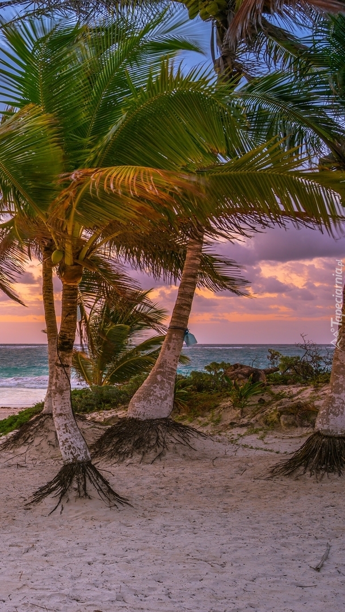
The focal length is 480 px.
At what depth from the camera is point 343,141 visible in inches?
249

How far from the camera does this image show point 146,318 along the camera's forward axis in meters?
9.88

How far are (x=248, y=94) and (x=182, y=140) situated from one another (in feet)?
7.43

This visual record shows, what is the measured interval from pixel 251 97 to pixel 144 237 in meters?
2.40

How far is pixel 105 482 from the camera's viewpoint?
557cm

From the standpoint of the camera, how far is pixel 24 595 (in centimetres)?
346

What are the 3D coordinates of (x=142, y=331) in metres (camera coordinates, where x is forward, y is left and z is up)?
(12.77, 0.81, -0.68)

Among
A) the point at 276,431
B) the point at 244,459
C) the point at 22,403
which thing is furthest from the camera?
the point at 22,403

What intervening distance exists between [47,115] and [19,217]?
1632mm

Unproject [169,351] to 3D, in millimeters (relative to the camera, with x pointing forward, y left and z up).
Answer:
(8078, 53, -775)

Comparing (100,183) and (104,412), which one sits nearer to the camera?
(100,183)

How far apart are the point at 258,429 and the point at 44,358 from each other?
46080 mm

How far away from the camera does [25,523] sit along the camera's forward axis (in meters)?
4.96

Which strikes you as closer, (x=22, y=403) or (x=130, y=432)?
(x=130, y=432)

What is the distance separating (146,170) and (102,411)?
9.17 metres

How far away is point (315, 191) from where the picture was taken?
4.34 metres

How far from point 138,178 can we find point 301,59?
4.99 metres

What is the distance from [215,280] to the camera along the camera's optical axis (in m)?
9.57

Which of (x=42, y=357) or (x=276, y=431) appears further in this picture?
(x=42, y=357)

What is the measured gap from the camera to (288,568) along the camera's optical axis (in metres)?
3.93

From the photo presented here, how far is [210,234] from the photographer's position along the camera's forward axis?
5.19 m

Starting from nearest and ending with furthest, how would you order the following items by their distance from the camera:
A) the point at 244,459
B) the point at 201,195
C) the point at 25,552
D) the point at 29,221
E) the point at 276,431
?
the point at 201,195 → the point at 25,552 → the point at 29,221 → the point at 244,459 → the point at 276,431

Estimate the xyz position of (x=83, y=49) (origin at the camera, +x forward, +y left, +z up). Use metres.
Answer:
(5.15, 0.97, 2.78)
